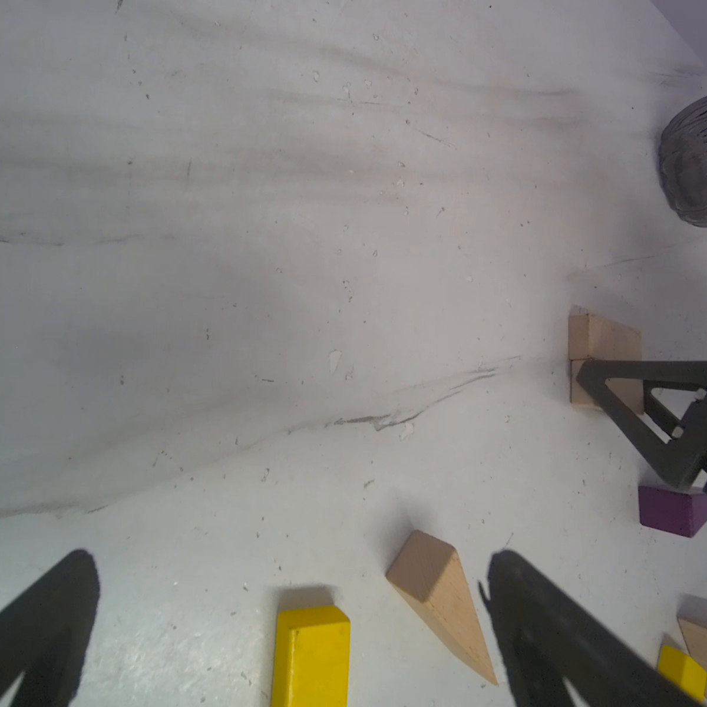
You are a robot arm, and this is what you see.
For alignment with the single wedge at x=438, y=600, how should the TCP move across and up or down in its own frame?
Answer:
Move the gripper 2.4 inches to the right and 3.2 inches down.
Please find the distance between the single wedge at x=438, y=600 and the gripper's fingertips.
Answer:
About 4.4 inches straight-line.
